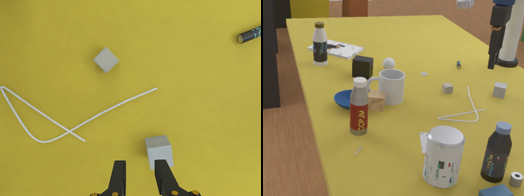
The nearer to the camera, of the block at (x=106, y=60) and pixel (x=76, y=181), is the block at (x=106, y=60).
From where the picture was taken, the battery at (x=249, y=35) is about 23.4 cm away.
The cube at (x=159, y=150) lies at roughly 24.3 cm from the camera.
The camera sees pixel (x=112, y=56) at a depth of 22.5 cm.
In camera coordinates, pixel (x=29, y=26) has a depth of 23.9 cm.
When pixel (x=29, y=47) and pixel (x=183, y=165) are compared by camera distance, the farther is pixel (x=183, y=165).
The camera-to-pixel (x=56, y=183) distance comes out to 29.0 cm.
